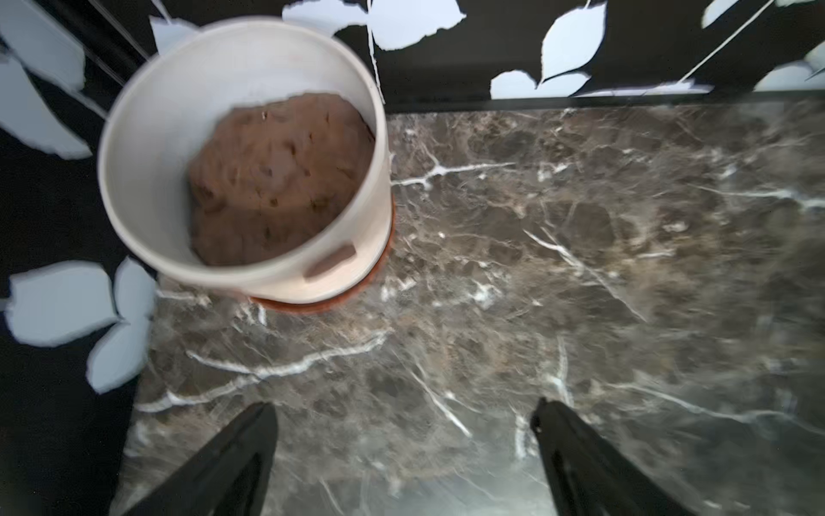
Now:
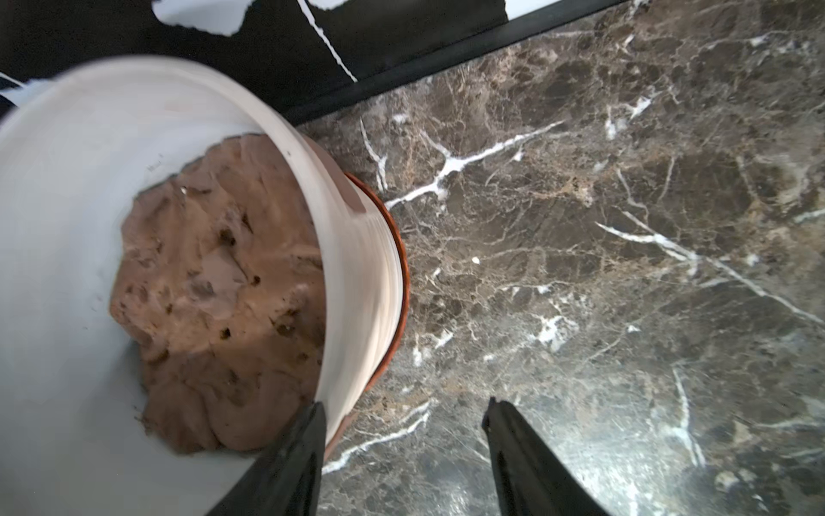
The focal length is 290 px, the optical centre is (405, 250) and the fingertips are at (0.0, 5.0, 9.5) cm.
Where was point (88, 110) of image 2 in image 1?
[250, 42]
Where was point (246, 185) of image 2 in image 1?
[315, 120]
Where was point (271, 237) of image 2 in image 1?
[324, 152]
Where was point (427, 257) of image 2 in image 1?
[408, 226]
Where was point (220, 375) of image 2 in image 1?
[259, 229]
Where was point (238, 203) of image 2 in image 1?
[306, 129]
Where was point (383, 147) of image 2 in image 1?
[394, 146]
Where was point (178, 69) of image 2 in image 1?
[323, 36]
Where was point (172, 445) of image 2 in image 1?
[207, 261]
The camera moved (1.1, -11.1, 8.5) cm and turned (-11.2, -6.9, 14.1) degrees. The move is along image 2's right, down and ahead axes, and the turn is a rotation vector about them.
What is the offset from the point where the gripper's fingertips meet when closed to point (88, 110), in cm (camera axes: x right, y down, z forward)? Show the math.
In image 1: (250, 42)
Lens distortion: small, but non-square pixels can throw off triangulation
Estimated depth ≈ 14.2 cm
Right of the camera ≈ -15.6 cm
Down from the camera ≈ -6.4 cm
Offset = (right, down, depth) − fingertips = (-15.6, -6.4, 14.2) − (0.0, 5.0, 9.5) = (-15.6, -11.4, 4.7) cm
Between the fingers? no
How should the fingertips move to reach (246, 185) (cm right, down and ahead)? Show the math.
In image 1: (315, 120)
Lens distortion: small, but non-square pixels can throw off triangulation
Estimated depth ≈ 17.7 cm
Right of the camera ≈ -9.7 cm
Down from the camera ≈ -3.7 cm
Offset = (right, down, depth) − fingertips = (-9.7, -3.7, 17.7) − (0.0, 5.0, 9.5) = (-9.7, -8.7, 8.2) cm
Between the fingers? no
